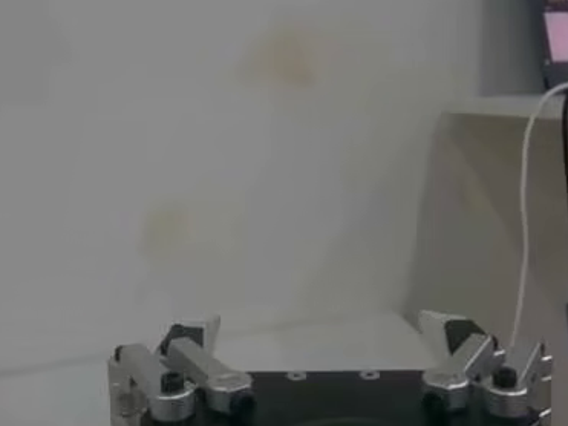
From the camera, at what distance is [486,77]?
2.091 ft

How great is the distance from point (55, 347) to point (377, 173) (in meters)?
0.421

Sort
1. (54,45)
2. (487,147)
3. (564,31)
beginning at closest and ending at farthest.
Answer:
(54,45)
(564,31)
(487,147)

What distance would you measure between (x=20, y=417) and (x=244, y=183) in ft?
1.047

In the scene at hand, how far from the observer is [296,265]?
62.2 cm

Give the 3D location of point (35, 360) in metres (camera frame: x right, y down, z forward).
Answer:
(-0.273, 0.163, 0.568)

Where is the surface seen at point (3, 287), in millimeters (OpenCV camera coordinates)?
(-296, 78, 546)

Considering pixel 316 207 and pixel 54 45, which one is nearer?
pixel 54 45

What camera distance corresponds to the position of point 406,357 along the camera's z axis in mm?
536

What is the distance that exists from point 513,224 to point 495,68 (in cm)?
21.0

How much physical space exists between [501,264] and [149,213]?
471mm

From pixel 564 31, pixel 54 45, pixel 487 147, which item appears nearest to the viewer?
pixel 54 45

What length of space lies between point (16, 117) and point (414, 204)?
1.519 ft

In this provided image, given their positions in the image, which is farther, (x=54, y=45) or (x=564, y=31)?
(x=564, y=31)

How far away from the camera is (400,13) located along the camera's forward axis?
595 mm

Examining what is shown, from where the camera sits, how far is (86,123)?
0.534 meters

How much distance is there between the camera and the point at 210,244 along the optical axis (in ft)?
1.937

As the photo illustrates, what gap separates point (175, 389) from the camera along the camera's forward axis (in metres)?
0.147

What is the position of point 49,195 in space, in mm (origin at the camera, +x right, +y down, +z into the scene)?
(-245, -19, 539)

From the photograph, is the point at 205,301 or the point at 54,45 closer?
the point at 54,45

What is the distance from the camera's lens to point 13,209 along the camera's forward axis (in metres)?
0.533

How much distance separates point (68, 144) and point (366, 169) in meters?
0.338

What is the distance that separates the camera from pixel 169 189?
1.862 ft
